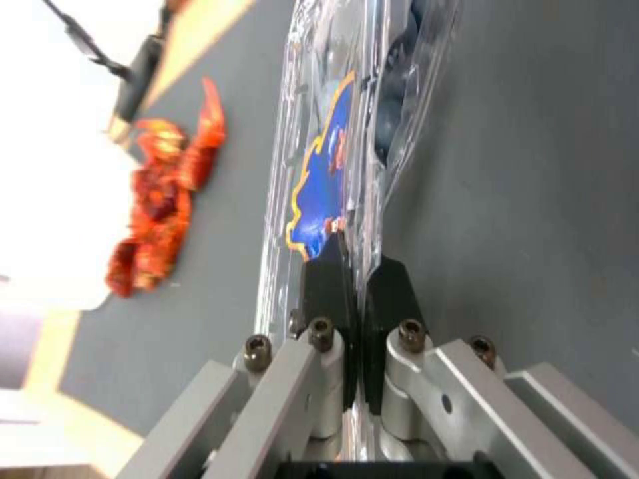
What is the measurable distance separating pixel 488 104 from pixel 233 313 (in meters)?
0.207

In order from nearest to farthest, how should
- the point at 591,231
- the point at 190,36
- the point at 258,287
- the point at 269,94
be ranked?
the point at 591,231 → the point at 258,287 → the point at 269,94 → the point at 190,36

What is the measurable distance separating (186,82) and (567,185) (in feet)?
1.604

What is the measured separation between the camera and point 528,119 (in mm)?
151

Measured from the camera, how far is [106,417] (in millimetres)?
362

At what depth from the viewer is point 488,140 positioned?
16.1 cm

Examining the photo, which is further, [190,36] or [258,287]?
[190,36]

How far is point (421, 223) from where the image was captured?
172 millimetres

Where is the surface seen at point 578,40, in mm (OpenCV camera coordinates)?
(118, -70, 146)

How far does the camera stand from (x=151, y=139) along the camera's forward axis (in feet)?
1.358

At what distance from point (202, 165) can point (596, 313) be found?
0.320 m

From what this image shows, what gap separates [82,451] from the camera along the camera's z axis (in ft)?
1.250

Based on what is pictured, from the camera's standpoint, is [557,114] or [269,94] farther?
[269,94]

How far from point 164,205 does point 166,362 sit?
12.5 cm

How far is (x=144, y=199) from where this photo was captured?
0.388 metres

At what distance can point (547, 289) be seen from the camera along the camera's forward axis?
5.07 inches

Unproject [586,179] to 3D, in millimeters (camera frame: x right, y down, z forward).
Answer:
(108, -20, 130)

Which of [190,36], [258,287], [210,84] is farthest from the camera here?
[190,36]

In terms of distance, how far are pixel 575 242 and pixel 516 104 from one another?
0.059 metres

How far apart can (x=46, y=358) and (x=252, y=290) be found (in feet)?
1.852

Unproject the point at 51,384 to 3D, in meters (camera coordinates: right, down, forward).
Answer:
(-0.438, 0.172, 0.522)

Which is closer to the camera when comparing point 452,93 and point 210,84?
point 452,93

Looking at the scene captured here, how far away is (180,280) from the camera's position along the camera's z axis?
33.2 cm
